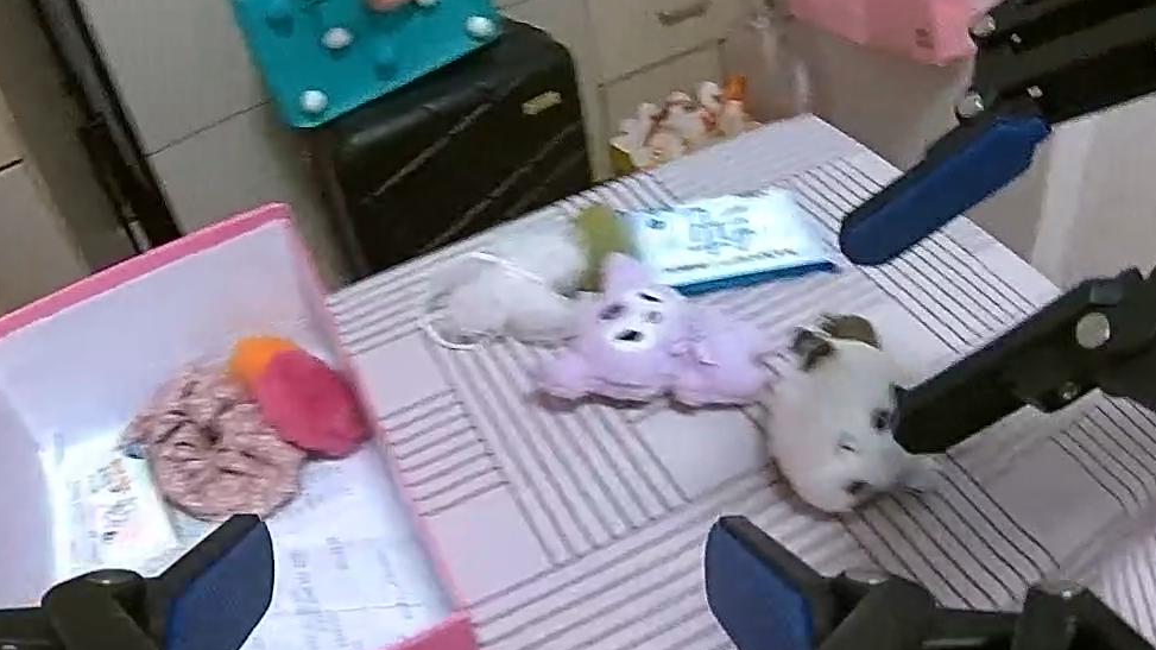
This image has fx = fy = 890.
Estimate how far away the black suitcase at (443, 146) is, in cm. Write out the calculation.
Real span ≈ 35.4 cm
Endpoints: (324, 196), (577, 92)
Span in pixels = √((577 - 324)² + (196 - 92)²) = 274 px
Depth = focal length · real span / span in pixels = 890 · 35.4 / 274 = 115.0 cm
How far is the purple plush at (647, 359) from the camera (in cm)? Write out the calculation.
Real span ≈ 8.9 cm
Endpoints: (581, 321), (725, 404)
Span in pixels = √((725 - 581)² + (404 - 321)²) = 166 px
Depth = focal length · real span / span in pixels = 890 · 8.9 / 166 = 47.7 cm
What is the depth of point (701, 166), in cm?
62.3
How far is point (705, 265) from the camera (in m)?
0.521
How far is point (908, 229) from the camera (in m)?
0.199
